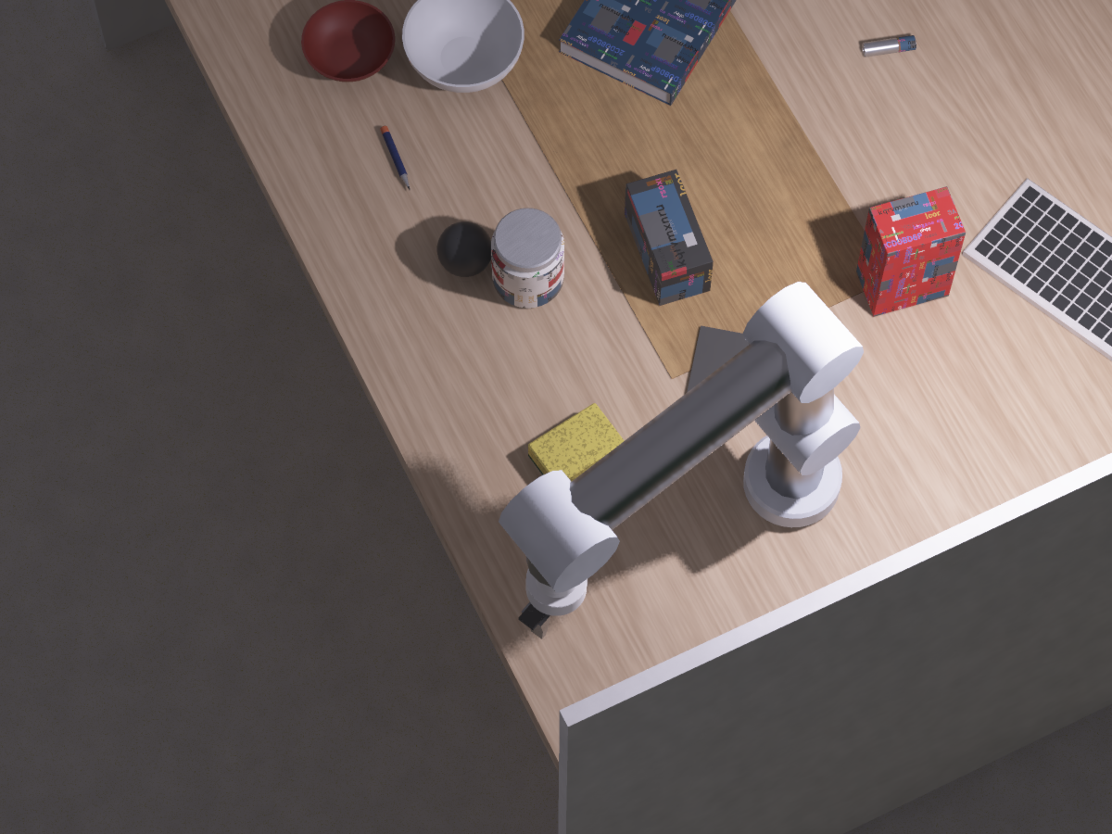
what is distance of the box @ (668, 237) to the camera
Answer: 3.56 metres
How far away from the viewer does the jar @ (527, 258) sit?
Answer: 3.52 metres
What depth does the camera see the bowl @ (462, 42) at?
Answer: 3.76 metres
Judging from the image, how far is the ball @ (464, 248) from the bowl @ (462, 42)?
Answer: 0.32 metres
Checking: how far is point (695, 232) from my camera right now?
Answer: 3.57 metres
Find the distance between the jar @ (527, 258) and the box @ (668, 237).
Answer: 0.17 metres
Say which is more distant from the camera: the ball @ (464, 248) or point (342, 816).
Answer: Point (342, 816)
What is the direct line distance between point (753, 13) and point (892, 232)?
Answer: 0.45 metres
